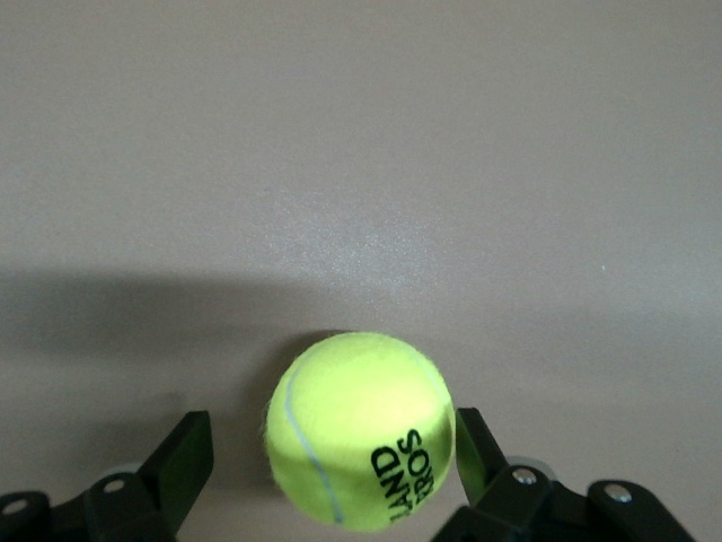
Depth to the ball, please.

12.8 centimetres

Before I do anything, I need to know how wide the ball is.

6.5 centimetres

